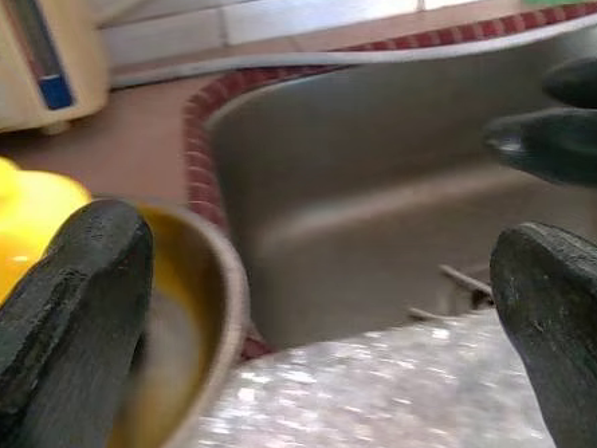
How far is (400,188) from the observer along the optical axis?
1.636 feet

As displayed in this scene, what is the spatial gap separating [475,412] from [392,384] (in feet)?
0.064

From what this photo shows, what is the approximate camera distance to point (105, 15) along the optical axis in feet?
1.467

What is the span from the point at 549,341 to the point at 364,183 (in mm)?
408

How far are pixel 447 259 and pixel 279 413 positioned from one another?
0.352 metres

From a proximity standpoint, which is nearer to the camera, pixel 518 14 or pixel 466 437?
pixel 466 437

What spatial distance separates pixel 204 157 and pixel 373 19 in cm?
27.0

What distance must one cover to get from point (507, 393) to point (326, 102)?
34.5 centimetres

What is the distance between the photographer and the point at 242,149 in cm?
41.3

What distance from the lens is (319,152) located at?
461 millimetres

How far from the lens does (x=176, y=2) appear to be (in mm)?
459

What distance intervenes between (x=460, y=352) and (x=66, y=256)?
0.318 feet

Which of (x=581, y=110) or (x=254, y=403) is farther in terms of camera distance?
(x=581, y=110)

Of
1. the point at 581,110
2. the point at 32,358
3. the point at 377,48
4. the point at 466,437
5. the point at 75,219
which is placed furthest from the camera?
the point at 377,48

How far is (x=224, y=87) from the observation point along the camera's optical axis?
1.371ft

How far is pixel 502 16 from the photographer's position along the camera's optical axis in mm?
478

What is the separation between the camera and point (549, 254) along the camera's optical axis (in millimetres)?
86

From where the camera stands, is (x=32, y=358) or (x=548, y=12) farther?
(x=548, y=12)

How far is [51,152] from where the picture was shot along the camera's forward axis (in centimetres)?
34.6

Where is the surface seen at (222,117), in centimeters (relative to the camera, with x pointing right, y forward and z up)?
(-5.7, 39.6, 7.9)

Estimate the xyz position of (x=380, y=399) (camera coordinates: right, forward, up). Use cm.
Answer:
(1.9, 12.8, -4.1)

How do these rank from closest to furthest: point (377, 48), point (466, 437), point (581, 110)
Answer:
point (466, 437)
point (581, 110)
point (377, 48)

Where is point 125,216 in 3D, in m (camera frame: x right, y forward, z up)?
(-0.031, 0.094, 0.001)
